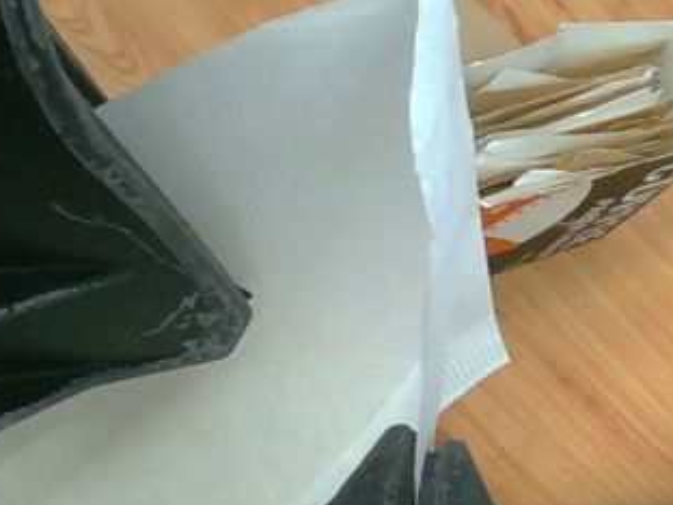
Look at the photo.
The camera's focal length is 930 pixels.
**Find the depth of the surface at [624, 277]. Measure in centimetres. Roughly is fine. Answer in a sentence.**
Measured from the camera, the surface at [624, 277] is 50 centimetres away.

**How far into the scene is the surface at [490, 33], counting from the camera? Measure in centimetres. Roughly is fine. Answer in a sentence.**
In camera coordinates, the surface at [490, 33] has a depth of 53 centimetres.

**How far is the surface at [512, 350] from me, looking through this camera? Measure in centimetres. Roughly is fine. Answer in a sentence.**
Looking through the camera, the surface at [512, 350] is about 47 centimetres away.

